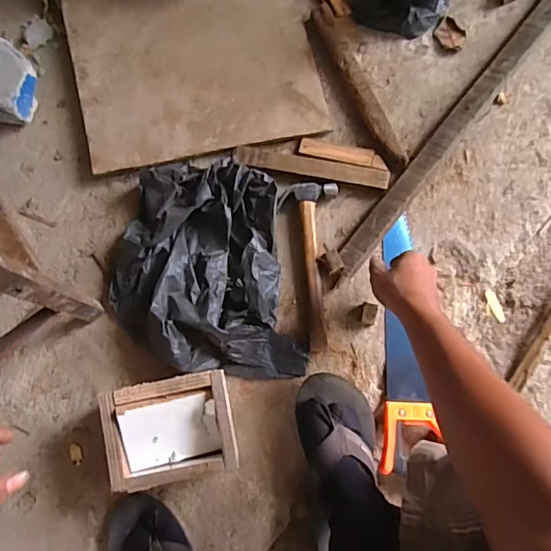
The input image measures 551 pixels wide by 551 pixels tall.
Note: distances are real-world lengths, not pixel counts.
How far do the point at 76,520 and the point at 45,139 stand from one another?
591 mm

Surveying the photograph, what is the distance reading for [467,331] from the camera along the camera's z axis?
2.482 feet

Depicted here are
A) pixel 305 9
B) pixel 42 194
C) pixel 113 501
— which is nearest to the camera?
pixel 113 501

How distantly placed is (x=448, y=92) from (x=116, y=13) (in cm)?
54.9

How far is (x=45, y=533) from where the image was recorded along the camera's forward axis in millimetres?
618

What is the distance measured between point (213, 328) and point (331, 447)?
0.216m

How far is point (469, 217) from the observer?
0.753m

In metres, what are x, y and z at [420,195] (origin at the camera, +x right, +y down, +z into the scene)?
(0.213, -0.118, 0.756)

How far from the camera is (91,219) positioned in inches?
28.10

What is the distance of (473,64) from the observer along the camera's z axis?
2.630ft

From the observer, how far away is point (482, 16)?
2.680 feet

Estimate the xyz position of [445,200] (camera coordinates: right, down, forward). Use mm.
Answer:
(249, -111, 757)

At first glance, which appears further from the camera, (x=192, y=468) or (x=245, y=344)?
(x=245, y=344)

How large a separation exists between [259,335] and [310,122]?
1.122 feet

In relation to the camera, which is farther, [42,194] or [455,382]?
[42,194]

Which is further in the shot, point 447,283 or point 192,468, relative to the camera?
point 447,283

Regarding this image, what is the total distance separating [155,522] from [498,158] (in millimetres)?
727

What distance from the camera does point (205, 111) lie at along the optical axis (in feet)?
2.428

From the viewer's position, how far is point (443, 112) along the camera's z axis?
2.570 ft

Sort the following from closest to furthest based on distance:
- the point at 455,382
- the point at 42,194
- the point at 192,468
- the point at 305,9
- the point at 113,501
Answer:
the point at 455,382 < the point at 192,468 < the point at 113,501 < the point at 42,194 < the point at 305,9

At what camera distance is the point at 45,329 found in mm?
668

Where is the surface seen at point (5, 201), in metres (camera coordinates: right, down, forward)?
(-0.433, -0.118, 0.704)

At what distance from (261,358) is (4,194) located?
483mm
